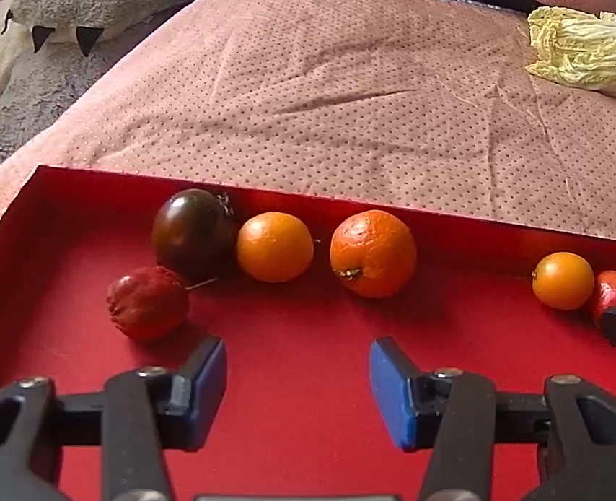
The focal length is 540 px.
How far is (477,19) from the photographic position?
487 mm

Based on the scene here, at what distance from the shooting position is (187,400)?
10.4 centimetres

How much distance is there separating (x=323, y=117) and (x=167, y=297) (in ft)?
0.62

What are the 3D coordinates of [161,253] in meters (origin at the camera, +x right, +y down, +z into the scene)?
(-0.066, 0.002, 0.237)

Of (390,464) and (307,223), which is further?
(307,223)

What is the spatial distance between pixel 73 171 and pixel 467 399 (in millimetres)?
226

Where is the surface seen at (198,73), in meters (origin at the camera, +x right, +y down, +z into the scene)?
(-0.081, -0.131, 0.376)

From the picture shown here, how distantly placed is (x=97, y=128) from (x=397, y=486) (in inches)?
10.92

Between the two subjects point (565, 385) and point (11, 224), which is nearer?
point (565, 385)

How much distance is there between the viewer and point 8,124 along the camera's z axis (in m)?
0.65

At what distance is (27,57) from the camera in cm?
68.1

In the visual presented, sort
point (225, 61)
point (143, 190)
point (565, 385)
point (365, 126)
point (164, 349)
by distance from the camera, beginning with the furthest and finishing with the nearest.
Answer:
point (225, 61), point (365, 126), point (143, 190), point (164, 349), point (565, 385)

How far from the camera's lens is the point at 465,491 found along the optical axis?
2.51 inches

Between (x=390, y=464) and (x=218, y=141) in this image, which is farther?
(x=218, y=141)

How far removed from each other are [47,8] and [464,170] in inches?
25.64

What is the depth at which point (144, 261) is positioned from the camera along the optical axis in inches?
10.04

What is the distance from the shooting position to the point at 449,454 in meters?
0.07

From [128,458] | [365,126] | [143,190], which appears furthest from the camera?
[365,126]

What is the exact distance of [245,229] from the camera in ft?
0.80

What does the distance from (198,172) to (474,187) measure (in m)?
0.17

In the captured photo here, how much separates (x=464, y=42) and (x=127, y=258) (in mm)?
366

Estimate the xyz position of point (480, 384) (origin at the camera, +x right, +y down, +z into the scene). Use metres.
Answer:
(0.035, 0.027, 0.102)

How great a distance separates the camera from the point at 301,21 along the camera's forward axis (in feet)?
1.44
